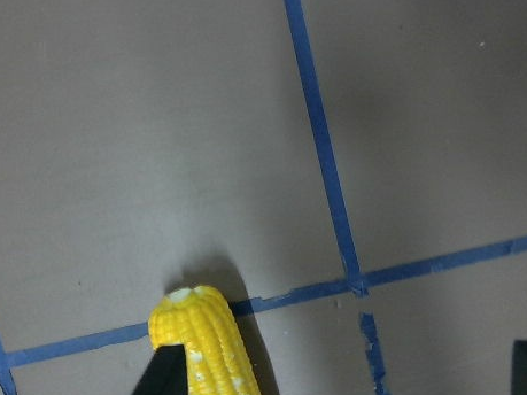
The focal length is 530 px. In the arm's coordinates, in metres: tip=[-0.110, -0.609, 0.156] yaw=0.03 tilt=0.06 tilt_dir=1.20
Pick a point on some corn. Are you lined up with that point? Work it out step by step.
Corn: pixel (194, 317)
Where the gripper would land: (319, 238)
Error right in the picture: about -0.073 m
Error up in the picture: about -0.035 m
Picture right, in the arm's axes = (cos(yaw), sin(yaw)) = (cos(0.03), sin(0.03)) = (1.000, 0.030)
Picture up, in the arm's axes = (-sin(yaw), cos(yaw)) = (-0.030, 1.000)
Move = error right * picture right + error up * picture up = -0.073 * (1.000, 0.030) + (-0.035) * (-0.030, 1.000) = (-0.072, -0.037) m
New position = tip + move = (-0.110, -0.609) + (-0.072, -0.037) = (-0.182, -0.646) m
Length of the move = sqrt((-0.072)^2 + (-0.037)^2) = 0.081 m
Lined up (within 0.02 m)? 0.081 >= 0.02, so no
